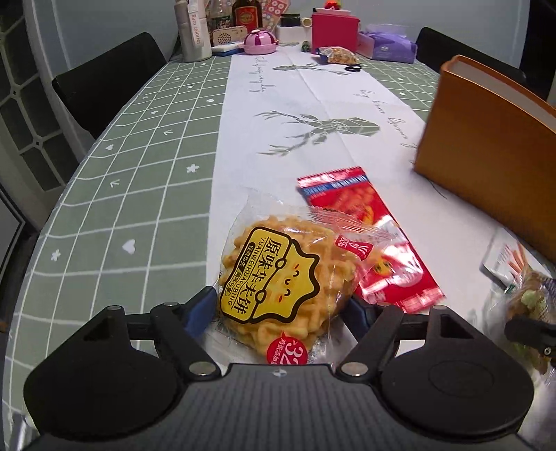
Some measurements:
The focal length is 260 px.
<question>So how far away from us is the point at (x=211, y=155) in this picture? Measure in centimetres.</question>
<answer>27.0 centimeters.</answer>
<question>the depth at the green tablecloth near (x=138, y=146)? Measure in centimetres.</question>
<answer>30.0 centimeters.</answer>
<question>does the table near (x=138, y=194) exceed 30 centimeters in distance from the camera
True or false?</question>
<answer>False.</answer>
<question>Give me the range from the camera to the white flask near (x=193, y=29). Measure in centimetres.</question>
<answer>48.7 centimeters.</answer>
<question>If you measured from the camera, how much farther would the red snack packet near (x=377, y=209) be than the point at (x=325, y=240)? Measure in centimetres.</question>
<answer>5.7 centimeters.</answer>
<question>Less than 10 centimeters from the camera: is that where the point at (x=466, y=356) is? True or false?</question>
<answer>True.</answer>
